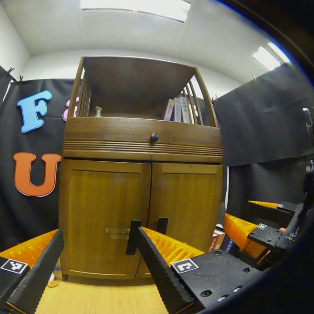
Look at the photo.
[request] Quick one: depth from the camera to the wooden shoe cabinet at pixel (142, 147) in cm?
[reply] About 43.5 cm.
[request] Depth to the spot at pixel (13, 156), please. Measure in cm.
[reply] About 59.0 cm.
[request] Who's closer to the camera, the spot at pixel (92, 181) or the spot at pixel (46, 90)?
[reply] The spot at pixel (92, 181).
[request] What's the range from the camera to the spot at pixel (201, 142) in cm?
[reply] About 49.6 cm.
